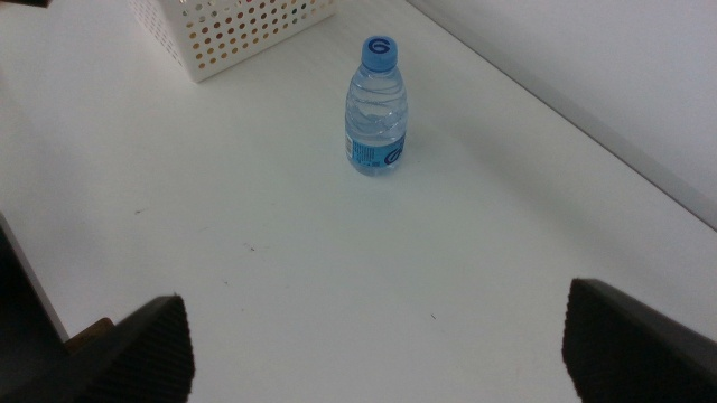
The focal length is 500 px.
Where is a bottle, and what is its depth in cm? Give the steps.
Location: (376, 105)
Edge pixels: (346, 105), (407, 105)
Apparent size = 407 - 346 = 61 px
True size ~ 6.1 cm
Depth = focal length * true size / apparent size = 500 * 6.1 / 61 = 50.0 cm
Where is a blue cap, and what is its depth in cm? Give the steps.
Location: (379, 54)
Edge pixels: (362, 53), (397, 53)
Apparent size = 397 - 362 = 35 px
True size ~ 3.1 cm
Depth = focal length * true size / apparent size = 500 * 3.1 / 35 = 44.3 cm
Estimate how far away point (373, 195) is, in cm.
55.9
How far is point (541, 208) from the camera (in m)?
0.56
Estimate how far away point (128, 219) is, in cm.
53.3
